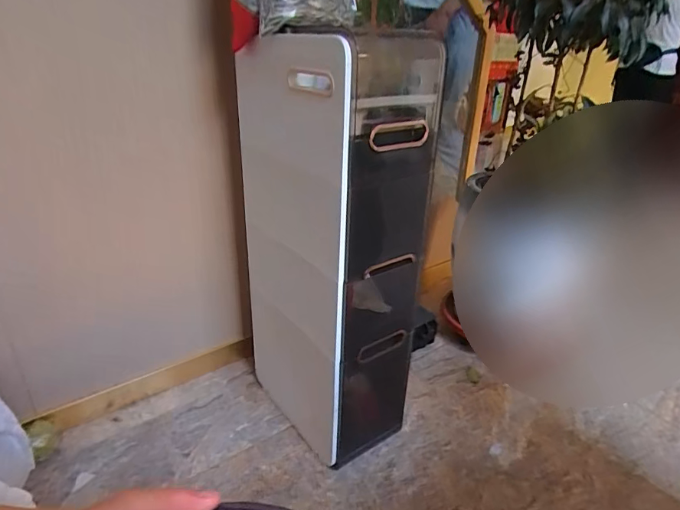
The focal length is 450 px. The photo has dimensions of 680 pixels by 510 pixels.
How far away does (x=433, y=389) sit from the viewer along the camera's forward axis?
1319mm

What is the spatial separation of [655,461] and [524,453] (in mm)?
327

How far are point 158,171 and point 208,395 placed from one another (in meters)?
0.654

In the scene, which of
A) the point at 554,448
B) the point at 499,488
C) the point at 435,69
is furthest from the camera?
the point at 554,448

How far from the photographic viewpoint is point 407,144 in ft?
2.512

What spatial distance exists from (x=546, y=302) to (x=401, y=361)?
0.784 metres

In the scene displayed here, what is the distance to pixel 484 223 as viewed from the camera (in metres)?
1.560

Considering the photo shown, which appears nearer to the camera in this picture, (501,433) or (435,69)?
(435,69)

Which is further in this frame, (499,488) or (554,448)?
(554,448)

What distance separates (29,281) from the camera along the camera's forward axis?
111.0cm

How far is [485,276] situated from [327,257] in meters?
0.904

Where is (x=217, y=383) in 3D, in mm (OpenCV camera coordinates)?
(-366, 385, 1336)

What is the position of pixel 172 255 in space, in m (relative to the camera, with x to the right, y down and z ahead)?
(-0.457, 0.001, 1.217)

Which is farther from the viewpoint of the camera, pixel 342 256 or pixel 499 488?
pixel 499 488

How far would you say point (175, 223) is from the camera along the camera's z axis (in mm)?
1188

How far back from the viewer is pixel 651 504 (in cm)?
101.3

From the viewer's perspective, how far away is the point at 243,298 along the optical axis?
1.305 m

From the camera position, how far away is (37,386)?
112.4cm

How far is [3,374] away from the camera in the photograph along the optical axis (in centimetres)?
108.2

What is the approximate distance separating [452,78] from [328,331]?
1431 mm

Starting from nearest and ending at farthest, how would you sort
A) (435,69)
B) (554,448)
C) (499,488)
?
(435,69), (499,488), (554,448)

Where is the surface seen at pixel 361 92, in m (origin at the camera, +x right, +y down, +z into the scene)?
(0.036, -0.267, 0.730)

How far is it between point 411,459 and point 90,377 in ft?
2.833
